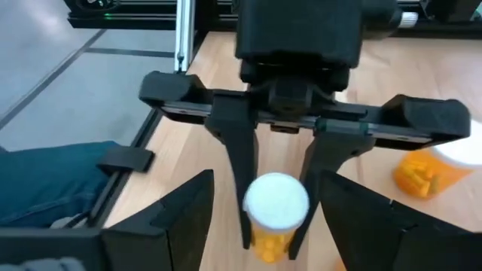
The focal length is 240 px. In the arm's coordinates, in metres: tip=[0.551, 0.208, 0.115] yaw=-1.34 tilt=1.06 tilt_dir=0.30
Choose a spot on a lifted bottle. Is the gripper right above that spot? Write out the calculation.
Lifted bottle: pixel (275, 214)
Where the gripper would land: (265, 178)
Offset right in the picture ≈ 0.002 m
Offset up in the picture ≈ -0.018 m
Picture right, in the arm's axes = (cos(yaw), sin(yaw)) = (cos(-1.34), sin(-1.34)) = (0.229, -0.973)
Picture up, in the arm's axes = (-sin(yaw), cos(yaw)) = (0.973, 0.229)
Move = offset right · picture right + offset up · picture up = 0.002 · (0.229, -0.973) + (-0.018) · (0.973, 0.229) = (-0.017, -0.006) m
New position = tip + move = (0.551, 0.208) + (-0.017, -0.006) = (0.534, 0.202) m
Distance to move = √((-0.017)² + (-0.006)²) = 0.018 m
Lined up (within 0.02 m)? 0.018 < 0.02, so yes
